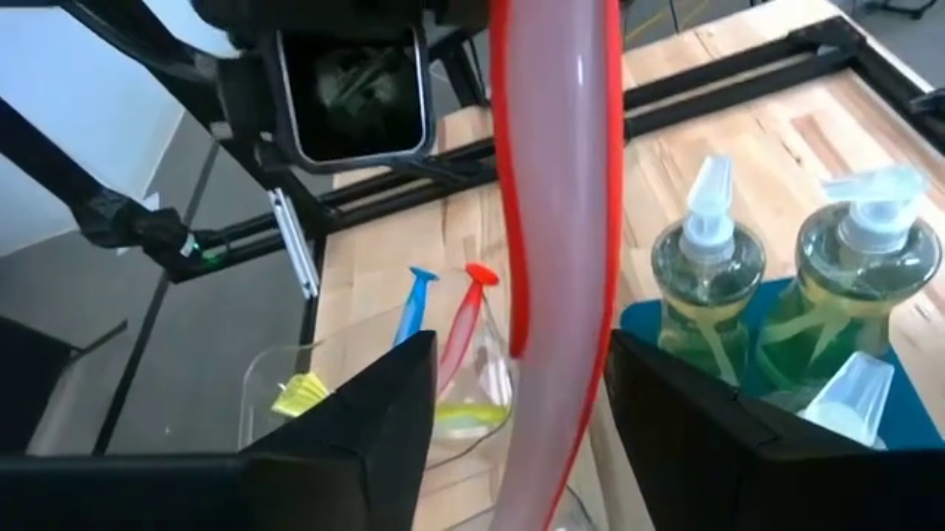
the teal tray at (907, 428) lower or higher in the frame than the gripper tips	lower
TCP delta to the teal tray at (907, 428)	11.2 inches right, 6.5 inches down, 6.8 inches forward
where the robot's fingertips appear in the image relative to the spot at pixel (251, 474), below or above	above
